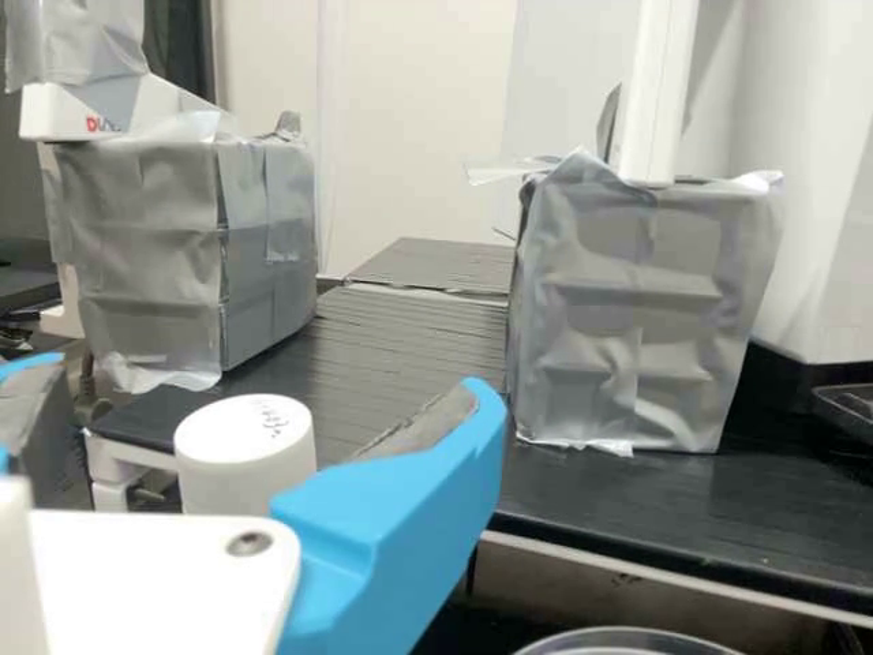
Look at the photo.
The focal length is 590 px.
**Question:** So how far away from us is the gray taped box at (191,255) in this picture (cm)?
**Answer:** Looks like 28.6 centimetres.

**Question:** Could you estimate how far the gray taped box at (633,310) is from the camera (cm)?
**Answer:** Approximately 24.1 centimetres.

